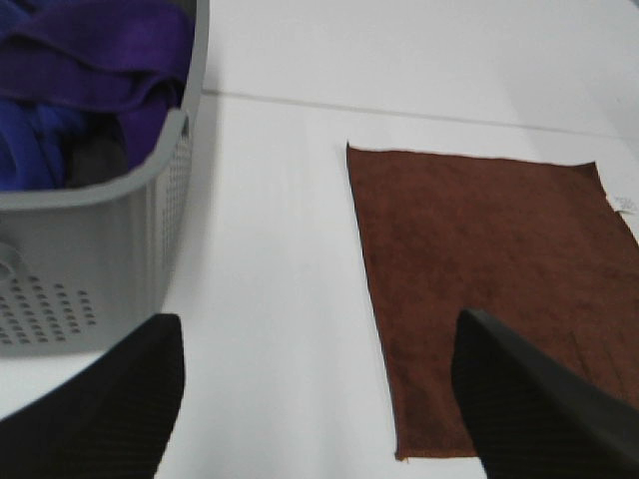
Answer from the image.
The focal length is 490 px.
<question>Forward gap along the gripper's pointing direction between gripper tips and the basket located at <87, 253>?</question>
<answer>12.8 cm forward.</answer>
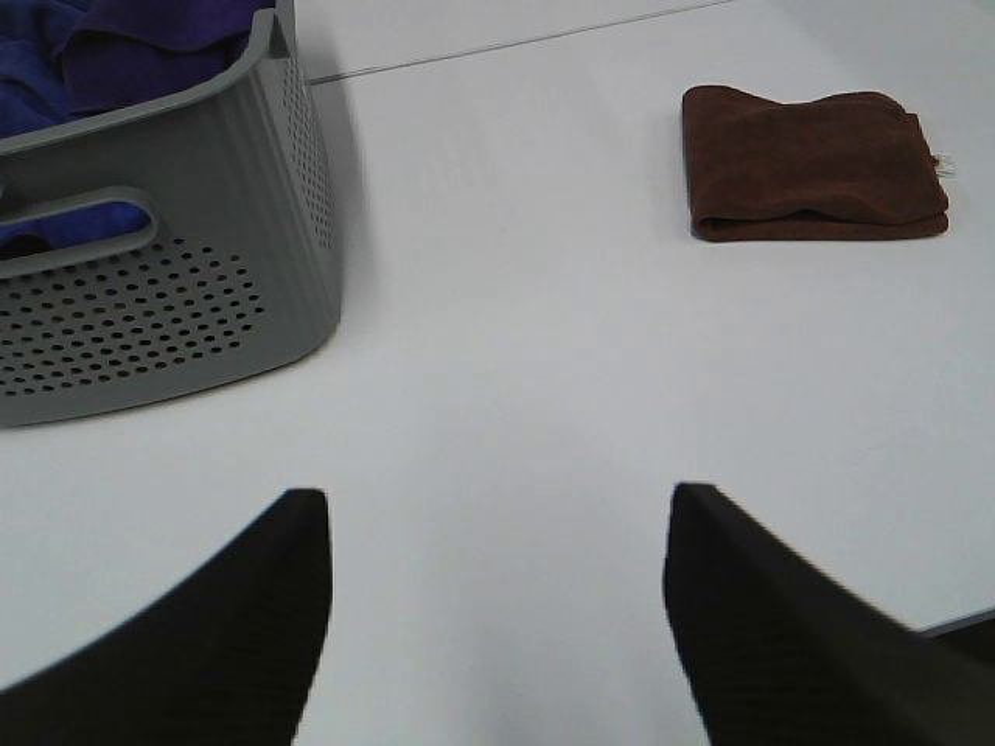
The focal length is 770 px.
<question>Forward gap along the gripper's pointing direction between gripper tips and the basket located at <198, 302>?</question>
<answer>28.9 cm forward.</answer>
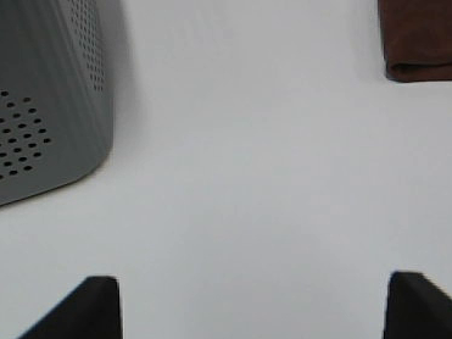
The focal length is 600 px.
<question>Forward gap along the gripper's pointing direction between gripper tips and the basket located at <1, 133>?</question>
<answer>28.5 cm forward.</answer>
